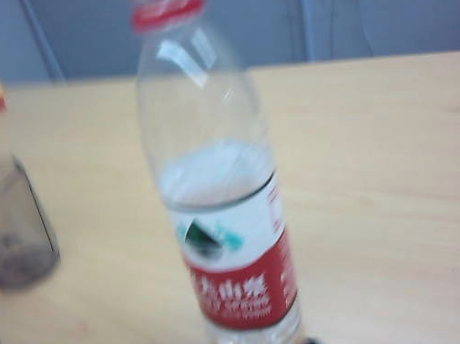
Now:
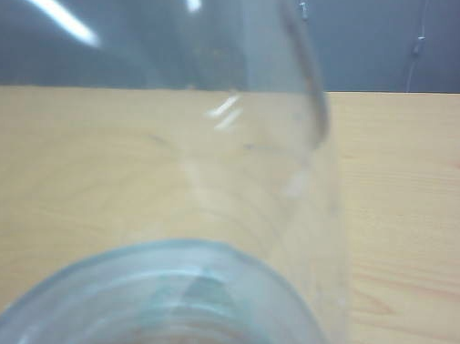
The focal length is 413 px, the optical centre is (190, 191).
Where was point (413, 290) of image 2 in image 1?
[392, 191]
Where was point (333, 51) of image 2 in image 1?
[391, 8]
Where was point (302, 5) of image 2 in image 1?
out of view
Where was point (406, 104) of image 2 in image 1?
[426, 60]
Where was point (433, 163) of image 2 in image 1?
[433, 107]
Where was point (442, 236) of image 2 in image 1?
[423, 157]
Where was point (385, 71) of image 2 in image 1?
[446, 23]
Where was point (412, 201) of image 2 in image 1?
[408, 136]
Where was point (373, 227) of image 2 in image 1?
[374, 156]
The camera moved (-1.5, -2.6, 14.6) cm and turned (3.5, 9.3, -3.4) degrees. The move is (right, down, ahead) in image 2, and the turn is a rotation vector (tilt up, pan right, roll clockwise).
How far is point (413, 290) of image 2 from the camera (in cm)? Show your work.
In image 1: (392, 191)
Lens distortion: small
Corrected for the turn = (392, 191) rotated by (-3.5, -9.3, 3.4) degrees = (314, 225)
Disparity in x = 314 - 413 = -99 px
Pixels from centre = 314 - 190 = 124 px
Depth = (focal length * move right - pixels from centre * move ahead) / disparity = (413 * (-1.5) - 124 * 14.6) / (-99) = (-619.5 - 1810.4) / (-99) = -2429.9 / (-99) = 24.5 cm
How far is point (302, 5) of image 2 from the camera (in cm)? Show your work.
In image 1: out of view, so can't triangulate
Depth by eye ≈ 157.2 cm
